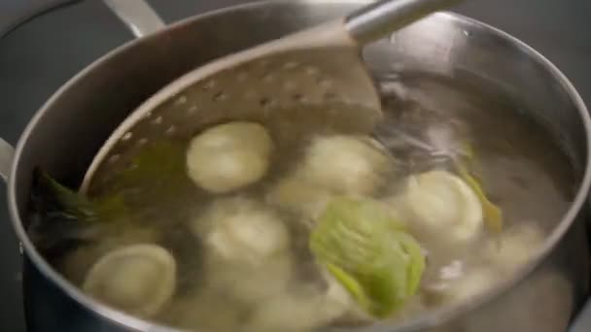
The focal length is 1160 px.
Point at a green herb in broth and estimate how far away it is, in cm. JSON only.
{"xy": [368, 253], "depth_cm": 45.3}
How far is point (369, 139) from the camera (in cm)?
55.2
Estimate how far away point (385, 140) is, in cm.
55.1
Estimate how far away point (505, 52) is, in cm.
51.4
